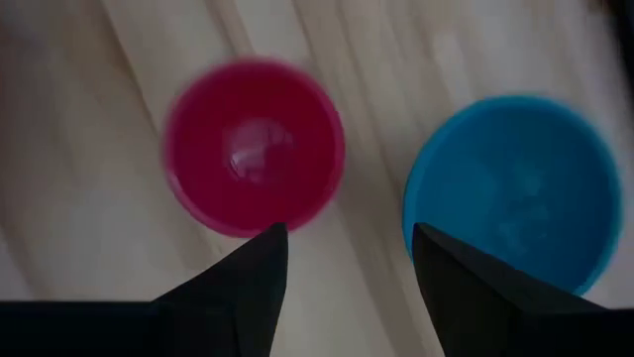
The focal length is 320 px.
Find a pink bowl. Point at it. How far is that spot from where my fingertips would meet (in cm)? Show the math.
Where the fingertips would meet: pixel (350, 235), depth ≈ 10.9 cm
Pink bowl: pixel (254, 148), depth ≈ 25.2 cm
Forward = object depth - fingertip depth = 25.2 - 10.9 = 14.3 cm
Right of the fingertips ≈ -6.1 cm
Down from the fingertips ≈ -4.4 cm
Total distance = sqrt(forward^2 + right^2 + down^2) = sqrt(14.3^2 + (-6.1)^2 + (-4.4)^2) = 16.2 cm
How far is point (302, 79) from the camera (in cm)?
21.1
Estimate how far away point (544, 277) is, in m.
0.225
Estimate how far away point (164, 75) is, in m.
0.250
